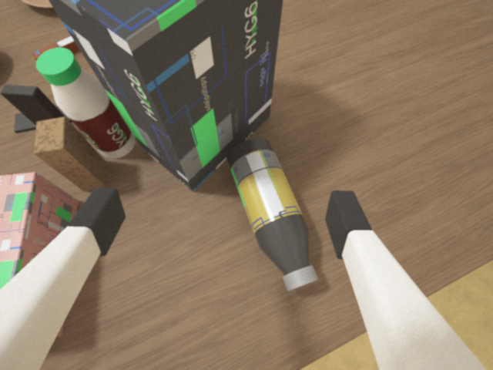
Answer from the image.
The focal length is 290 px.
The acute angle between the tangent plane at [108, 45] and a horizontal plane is 90 deg.
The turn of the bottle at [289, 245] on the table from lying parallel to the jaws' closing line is 70 deg.
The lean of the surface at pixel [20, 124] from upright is 90 deg.
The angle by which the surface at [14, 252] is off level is 1 deg.
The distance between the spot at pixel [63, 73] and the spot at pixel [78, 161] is 80 mm.
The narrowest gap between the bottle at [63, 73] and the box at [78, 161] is 5 mm.
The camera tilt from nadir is 24 deg.
